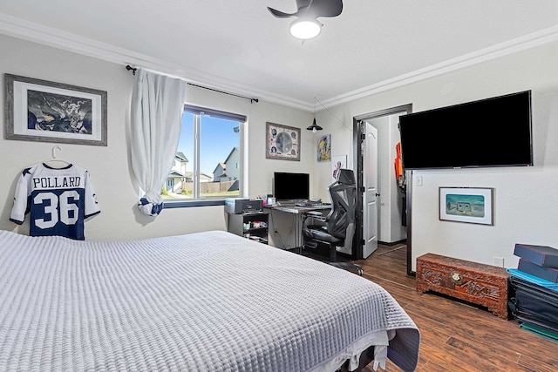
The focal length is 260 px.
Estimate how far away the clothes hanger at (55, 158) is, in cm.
245.1
